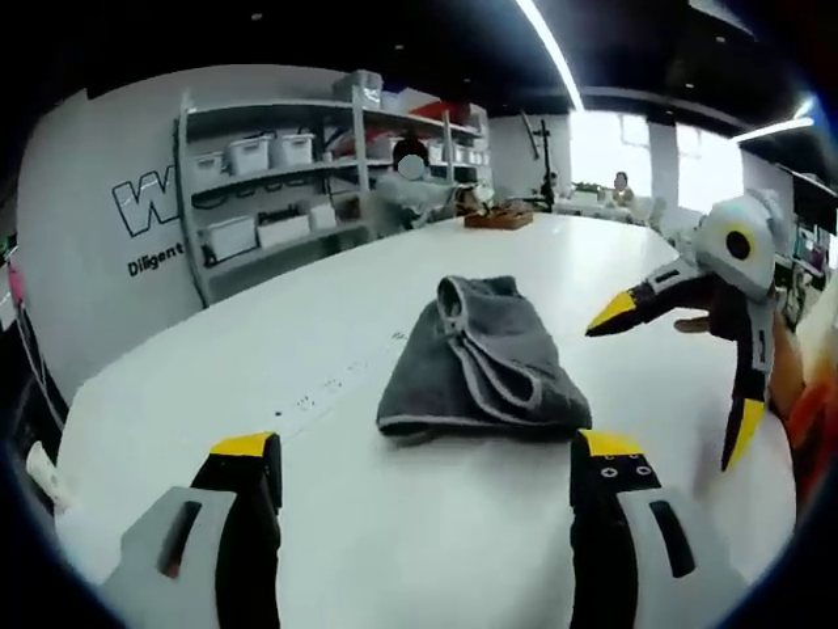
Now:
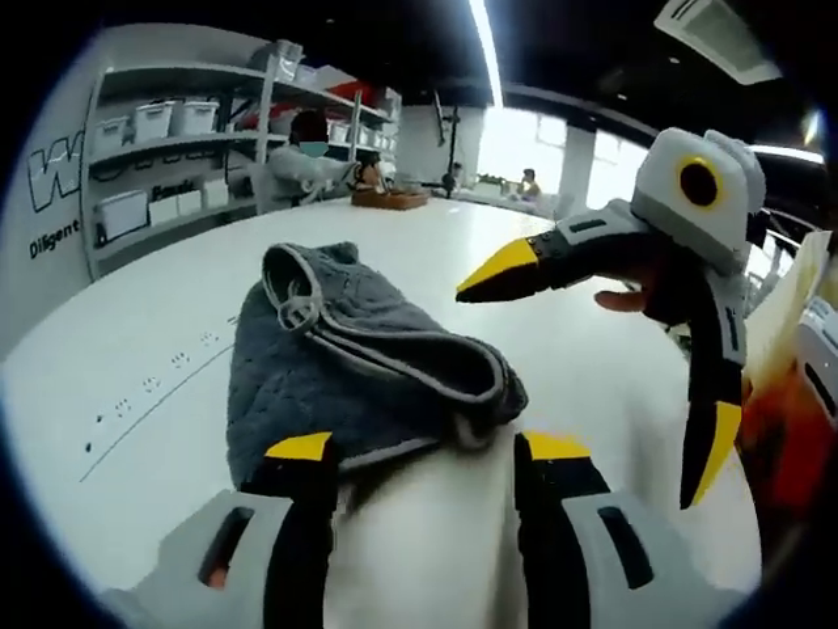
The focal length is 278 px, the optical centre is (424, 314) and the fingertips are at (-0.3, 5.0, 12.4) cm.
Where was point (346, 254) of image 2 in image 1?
[503, 286]
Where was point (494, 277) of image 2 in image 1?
[609, 319]
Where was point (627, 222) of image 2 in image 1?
[694, 270]
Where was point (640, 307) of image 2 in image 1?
[707, 328]
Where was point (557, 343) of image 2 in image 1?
[642, 355]
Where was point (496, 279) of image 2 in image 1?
[611, 321]
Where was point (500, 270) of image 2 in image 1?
[613, 315]
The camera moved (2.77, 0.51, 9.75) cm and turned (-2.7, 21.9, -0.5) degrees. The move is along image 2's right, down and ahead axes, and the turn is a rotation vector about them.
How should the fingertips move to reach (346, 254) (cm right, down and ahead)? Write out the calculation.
Match in image 1: (503, 286)
Lens distortion: too large to triangulate
Depth by eye: about 28.6 cm
Right of the camera: about -8.4 cm
Down from the camera: about -6.4 cm
Offset = (right, down, depth) - fingertips = (-8.4, -6.4, 28.6) - (-0.3, 5.0, 12.4) = (-8.1, -11.4, 16.2) cm
Would the fingertips close on that exact spot? no
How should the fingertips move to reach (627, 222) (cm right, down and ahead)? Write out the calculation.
Match in image 1: (694, 270)
Lens distortion: too large to triangulate
Depth by eye: about 13.0 cm
Right of the camera: about 12.5 cm
Down from the camera: about -5.7 cm
Offset = (right, down, depth) - fingertips = (12.5, -5.7, 13.0) - (-0.3, 5.0, 12.4) = (12.8, -10.7, 0.6) cm
Would the fingertips close on that exact spot? no
